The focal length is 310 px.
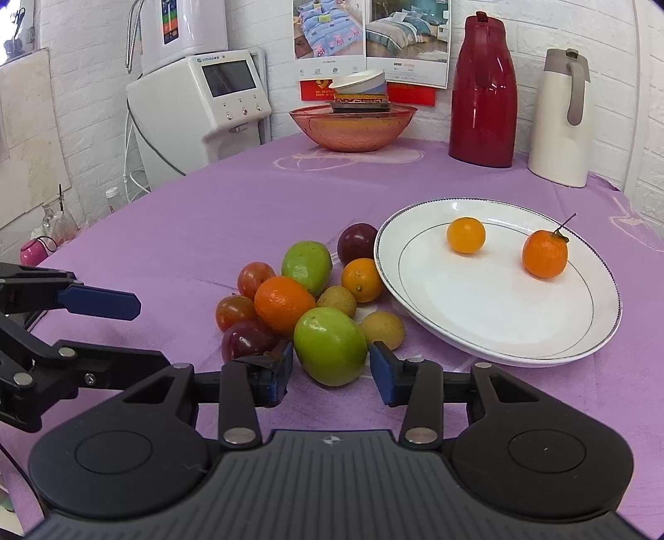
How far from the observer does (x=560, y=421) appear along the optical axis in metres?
0.051

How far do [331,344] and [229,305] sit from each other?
0.080m

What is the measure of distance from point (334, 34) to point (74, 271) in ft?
2.332

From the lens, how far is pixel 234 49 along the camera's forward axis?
0.728m

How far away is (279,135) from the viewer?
2.760 ft

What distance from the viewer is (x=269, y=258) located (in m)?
0.275

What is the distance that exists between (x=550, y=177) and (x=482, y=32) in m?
0.287

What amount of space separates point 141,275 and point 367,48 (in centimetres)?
64.8

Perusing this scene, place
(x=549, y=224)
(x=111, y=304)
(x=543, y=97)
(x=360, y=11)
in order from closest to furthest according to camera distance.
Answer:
(x=111, y=304), (x=549, y=224), (x=543, y=97), (x=360, y=11)

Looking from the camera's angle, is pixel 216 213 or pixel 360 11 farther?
pixel 360 11

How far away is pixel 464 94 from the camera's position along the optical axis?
0.462m

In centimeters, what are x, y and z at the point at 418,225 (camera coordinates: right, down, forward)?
(7.6, -4.0, 26.6)

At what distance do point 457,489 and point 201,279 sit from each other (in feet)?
0.842

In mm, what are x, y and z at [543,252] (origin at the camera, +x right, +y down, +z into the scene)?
(163, -14, 200)

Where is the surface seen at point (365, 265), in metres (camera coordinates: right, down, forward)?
(0.022, -0.004, 0.208)

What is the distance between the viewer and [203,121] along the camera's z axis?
25.36 inches

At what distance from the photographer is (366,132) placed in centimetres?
51.1

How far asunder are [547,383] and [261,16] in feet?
3.194

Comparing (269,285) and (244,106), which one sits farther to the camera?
(244,106)

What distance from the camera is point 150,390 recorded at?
7.1cm

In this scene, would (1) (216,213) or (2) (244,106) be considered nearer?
(1) (216,213)

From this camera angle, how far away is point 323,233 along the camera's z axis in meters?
0.307

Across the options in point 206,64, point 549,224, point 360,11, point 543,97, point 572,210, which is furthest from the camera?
point 206,64
